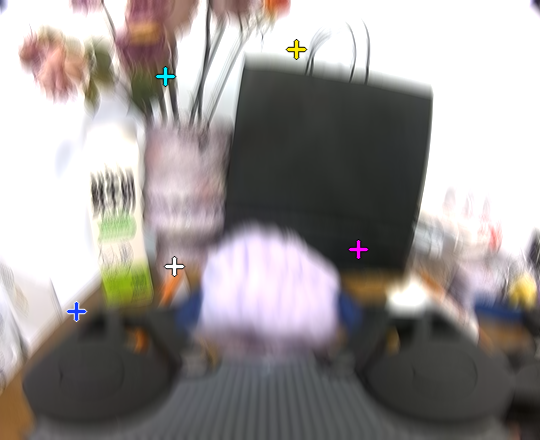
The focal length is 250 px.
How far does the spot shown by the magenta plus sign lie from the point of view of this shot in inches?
12.5 inches

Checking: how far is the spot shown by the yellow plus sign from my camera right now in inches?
13.3 inches

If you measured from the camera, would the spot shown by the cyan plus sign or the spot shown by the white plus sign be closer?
The spot shown by the cyan plus sign

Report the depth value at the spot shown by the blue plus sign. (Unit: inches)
10.1 inches

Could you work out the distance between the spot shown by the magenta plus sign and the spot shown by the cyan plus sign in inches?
12.6 inches

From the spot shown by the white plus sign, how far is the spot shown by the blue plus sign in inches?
6.4 inches

